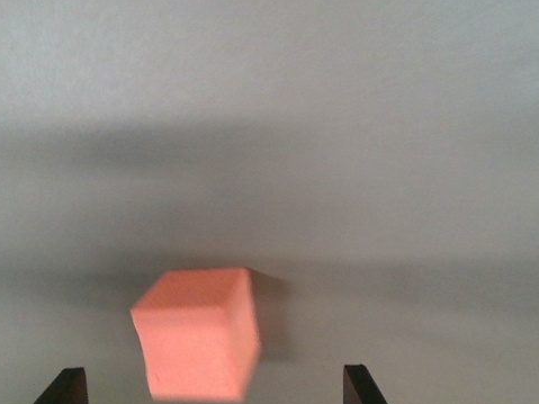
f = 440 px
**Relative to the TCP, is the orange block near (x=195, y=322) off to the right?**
nope

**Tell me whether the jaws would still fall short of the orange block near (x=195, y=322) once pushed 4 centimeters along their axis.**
yep

